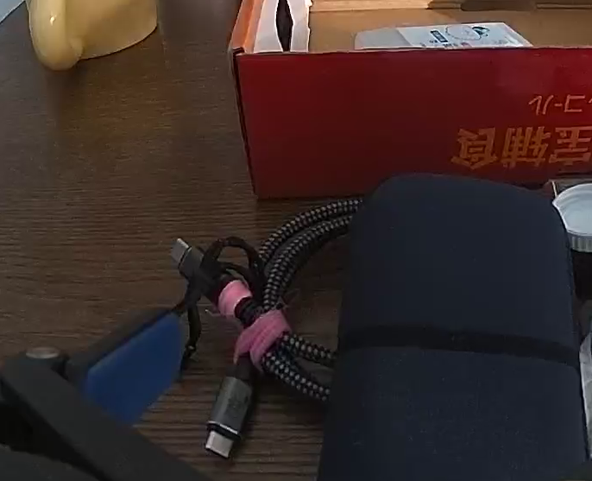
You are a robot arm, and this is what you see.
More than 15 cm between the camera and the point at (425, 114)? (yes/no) yes
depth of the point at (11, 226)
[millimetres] 293 mm
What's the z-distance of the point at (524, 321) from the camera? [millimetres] 177 mm
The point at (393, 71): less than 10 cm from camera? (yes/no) no
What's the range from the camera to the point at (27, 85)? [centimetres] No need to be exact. 41 cm
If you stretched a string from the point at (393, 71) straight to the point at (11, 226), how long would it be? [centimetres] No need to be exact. 19 cm
